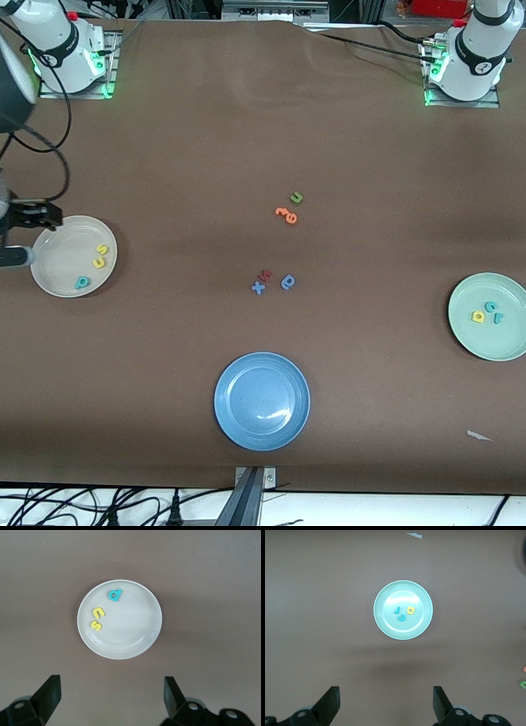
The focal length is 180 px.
(1) Give the horizontal offset in the image from the fingertips to the beige plate at (134, 630). Use centimeters.
Solution: 3.4 centimeters to the right.
(2) Suppose you drive the end effector forward by 50 centimeters. Would you still come up short of the beige plate at (134, 630)?
Solution: No.
